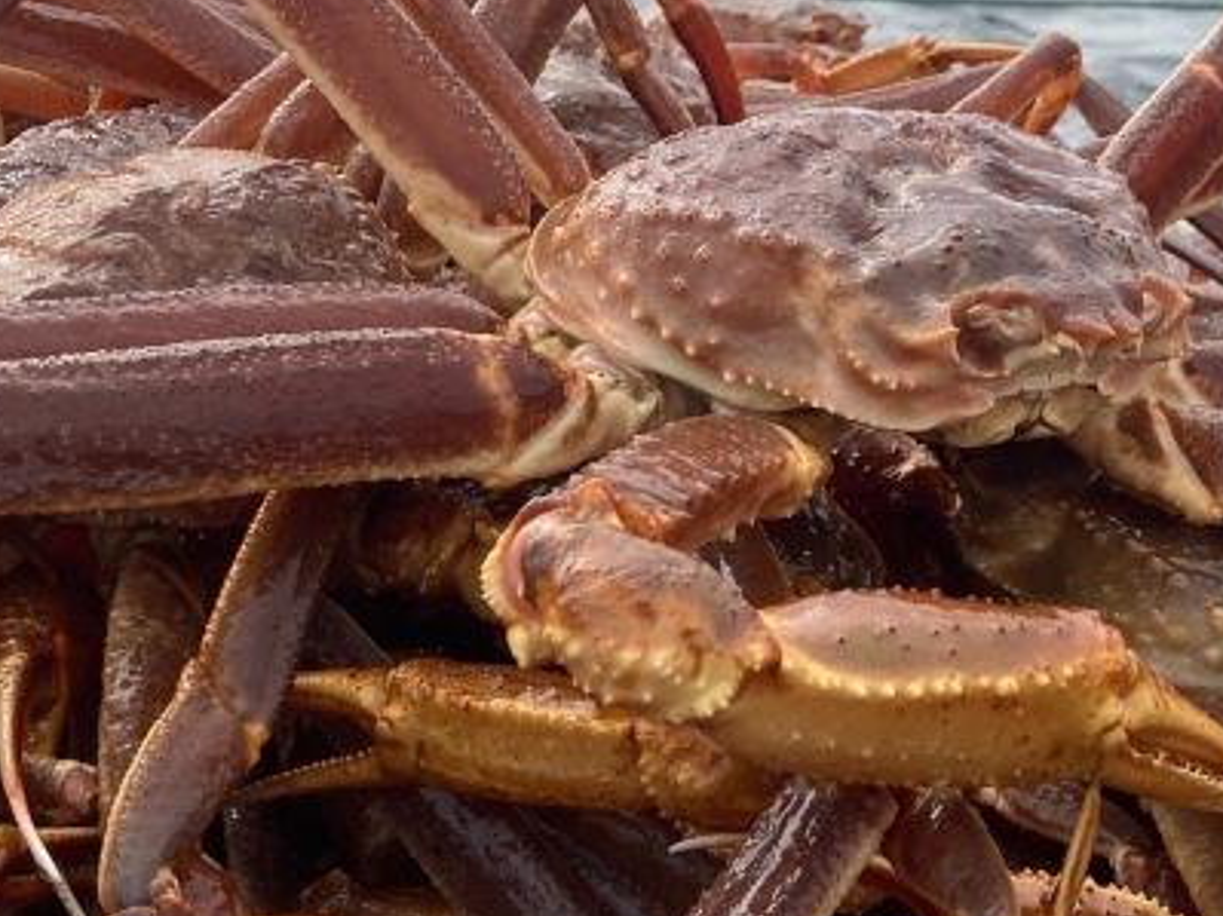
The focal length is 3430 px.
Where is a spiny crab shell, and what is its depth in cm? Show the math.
Position in the image: (872, 274)
Edges: (534, 243), (1184, 298)
Span in pixels = √((1184 - 534)² + (298 - 243)²) = 652 px
Real span ≈ 11.1 cm
Distance from the camera = focal length · real span / span in pixels = 3430 · 11.1 / 652 = 58.4 cm
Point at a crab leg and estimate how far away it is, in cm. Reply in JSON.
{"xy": [145, 424], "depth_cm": 54.5}
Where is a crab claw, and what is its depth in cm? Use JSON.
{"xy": [832, 644], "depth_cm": 50.1}
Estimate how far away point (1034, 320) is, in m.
0.573
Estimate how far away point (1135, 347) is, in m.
0.586
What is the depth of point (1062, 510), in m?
0.606
